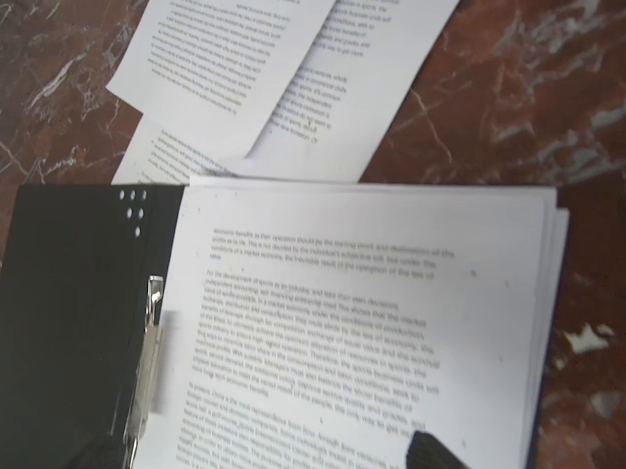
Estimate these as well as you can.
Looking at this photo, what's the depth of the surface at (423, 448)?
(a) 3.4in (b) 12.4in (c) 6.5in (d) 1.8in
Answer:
(a)
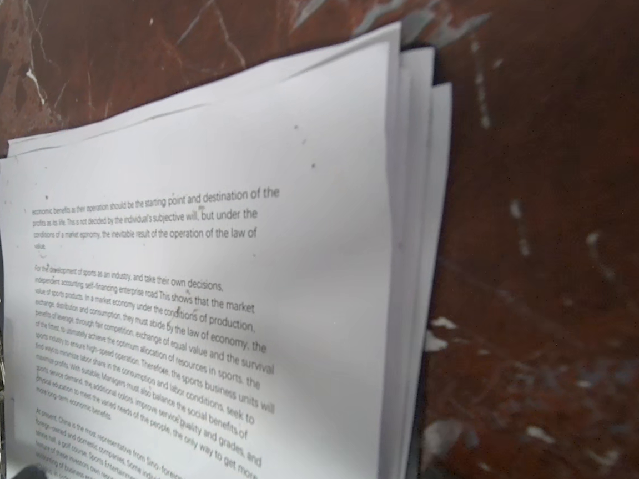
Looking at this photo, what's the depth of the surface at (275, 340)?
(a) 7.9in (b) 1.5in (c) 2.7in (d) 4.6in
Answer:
(d)
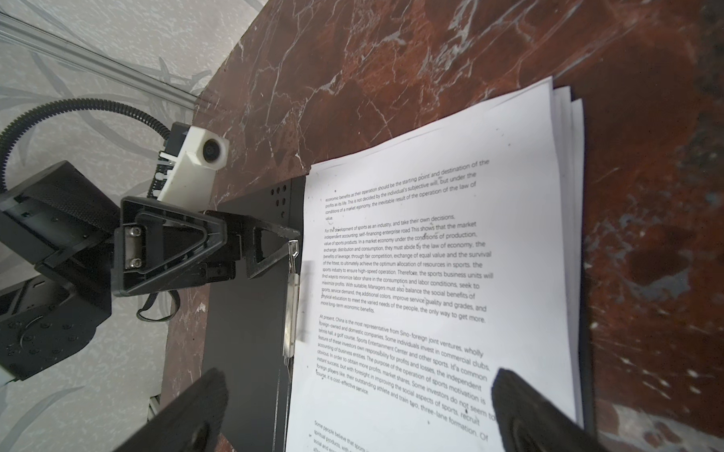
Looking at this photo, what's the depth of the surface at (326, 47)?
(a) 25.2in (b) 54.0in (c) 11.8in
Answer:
(c)
